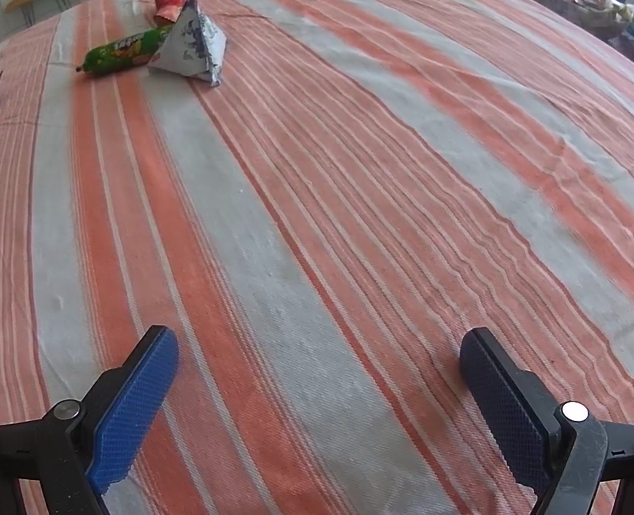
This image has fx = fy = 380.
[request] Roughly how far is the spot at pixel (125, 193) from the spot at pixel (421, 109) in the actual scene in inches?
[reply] Roughly 6.2 in.
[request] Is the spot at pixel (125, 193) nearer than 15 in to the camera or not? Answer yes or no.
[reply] Yes.
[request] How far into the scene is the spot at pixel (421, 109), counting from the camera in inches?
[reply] Roughly 7.5 in.
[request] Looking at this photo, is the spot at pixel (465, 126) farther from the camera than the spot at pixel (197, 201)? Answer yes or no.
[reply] Yes.
